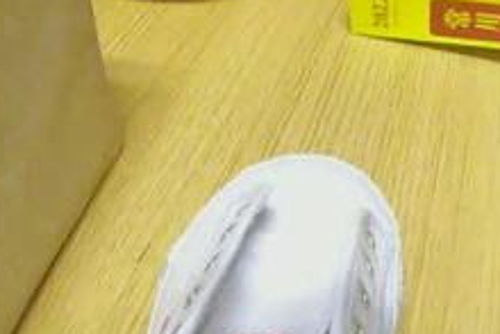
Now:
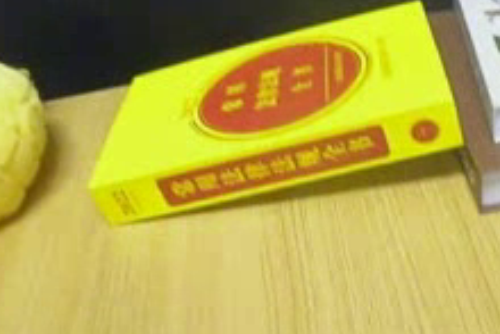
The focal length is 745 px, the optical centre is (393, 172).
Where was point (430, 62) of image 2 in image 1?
out of view
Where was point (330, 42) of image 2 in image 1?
out of view
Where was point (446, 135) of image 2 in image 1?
out of view
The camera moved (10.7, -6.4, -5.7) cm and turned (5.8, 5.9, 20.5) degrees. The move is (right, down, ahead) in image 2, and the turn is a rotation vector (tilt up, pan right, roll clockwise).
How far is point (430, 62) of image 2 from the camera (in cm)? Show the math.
Same point in image 1: out of view, so can't triangulate
Estimated depth ~ 51.4 cm
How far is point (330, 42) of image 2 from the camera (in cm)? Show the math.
Same point in image 1: out of view, so can't triangulate
Estimated depth ~ 57.4 cm
